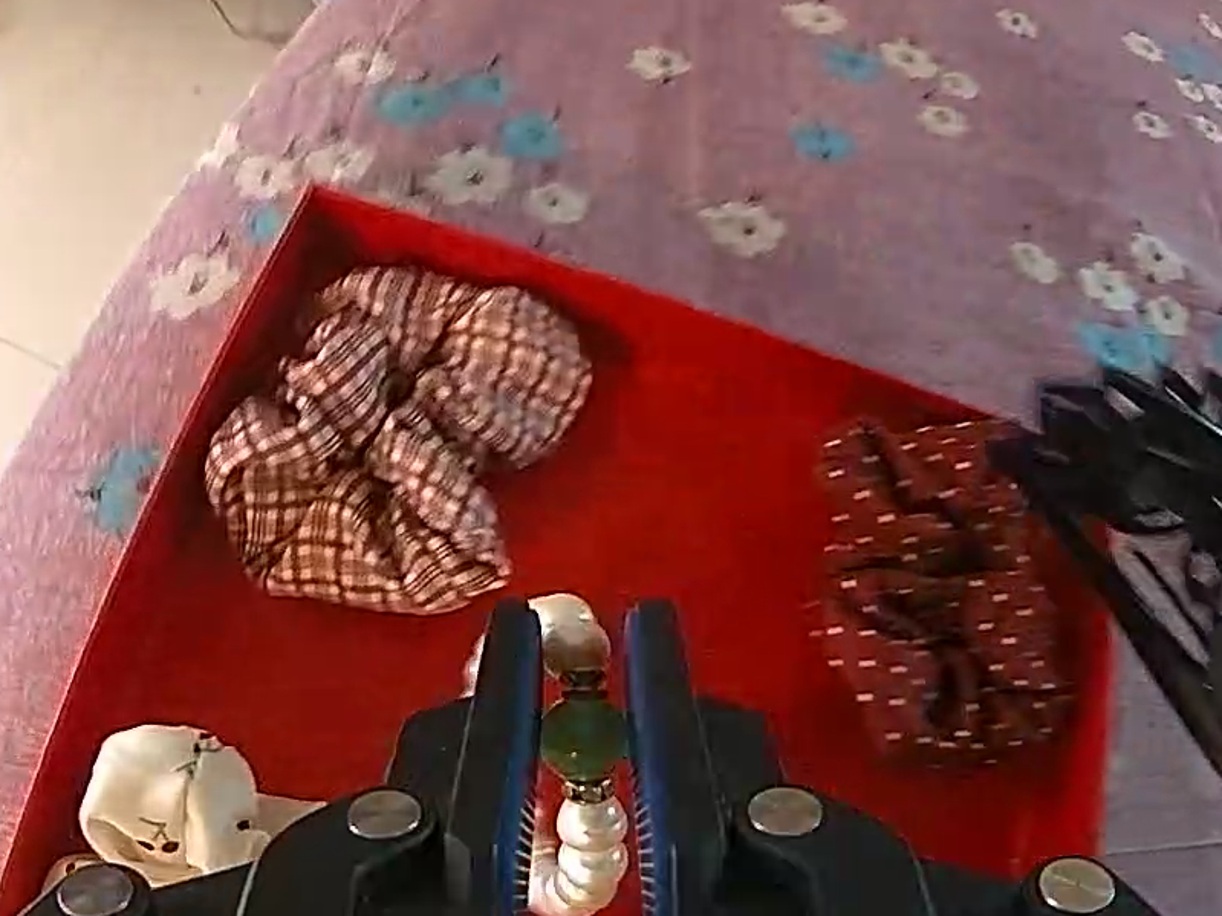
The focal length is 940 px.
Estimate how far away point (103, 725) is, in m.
0.17
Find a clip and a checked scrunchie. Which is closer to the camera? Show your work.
Clip: pixel (1190, 497), depth: about 12.7 cm
Checked scrunchie: pixel (395, 436), depth: about 20.2 cm
Comparison: 12.7 < 20.2
Answer: clip
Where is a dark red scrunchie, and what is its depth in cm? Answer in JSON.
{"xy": [945, 589], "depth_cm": 21.7}
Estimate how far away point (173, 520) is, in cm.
19.1
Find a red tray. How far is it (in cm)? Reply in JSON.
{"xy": [685, 421], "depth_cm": 25.1}
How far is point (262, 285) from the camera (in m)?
0.21
